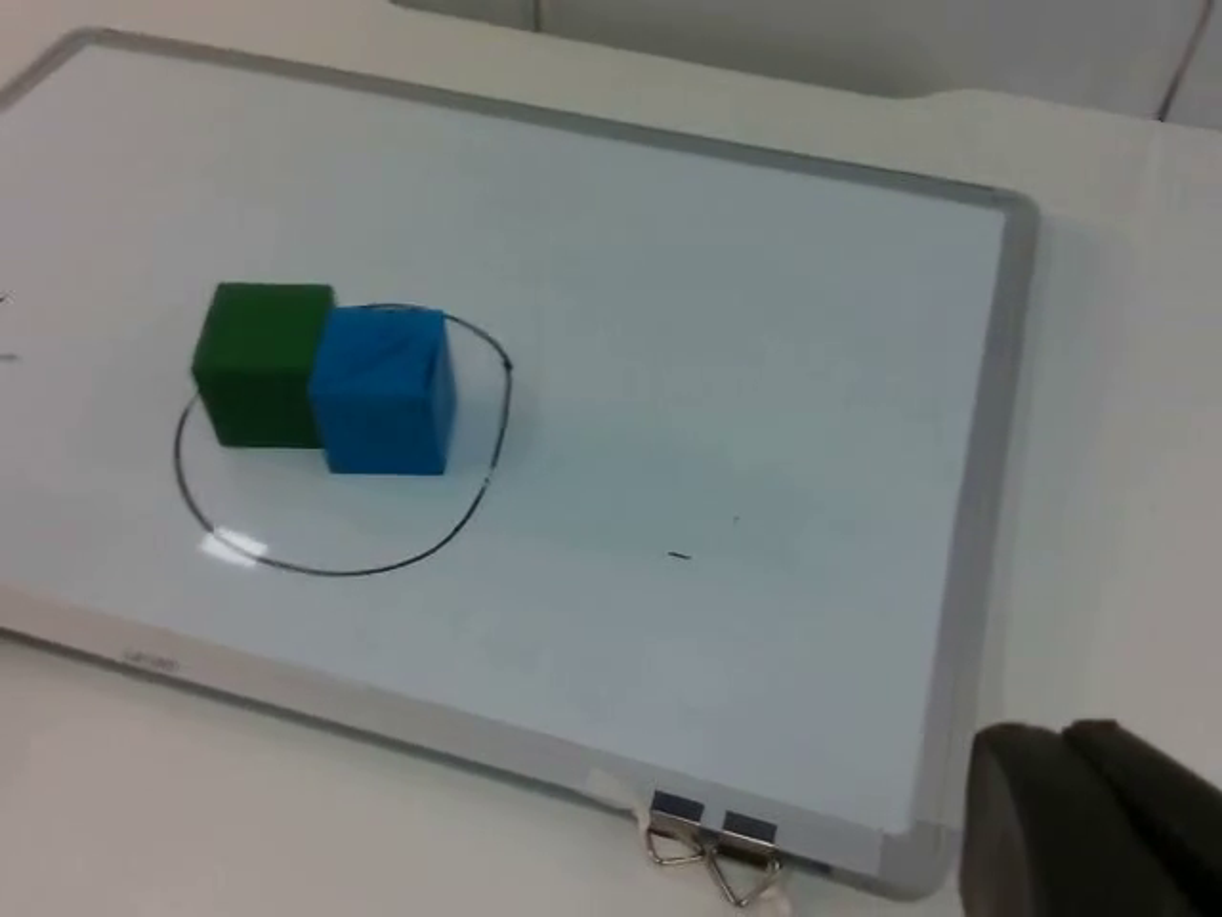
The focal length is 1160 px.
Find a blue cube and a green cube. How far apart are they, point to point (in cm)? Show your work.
Blue cube: pixel (384, 373), depth ≈ 45.0 cm
Green cube: pixel (260, 335), depth ≈ 46.6 cm
Offset across the image ≈ 5.5 cm
Depth offset = 46.6 - 45.0 = 1.6 cm
Total distance = √(offset across the image² + depth offset²) = √(5.5² + 1.6²) = 5.7 cm
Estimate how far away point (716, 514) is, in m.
0.472
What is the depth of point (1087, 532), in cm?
47.2
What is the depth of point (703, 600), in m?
0.444
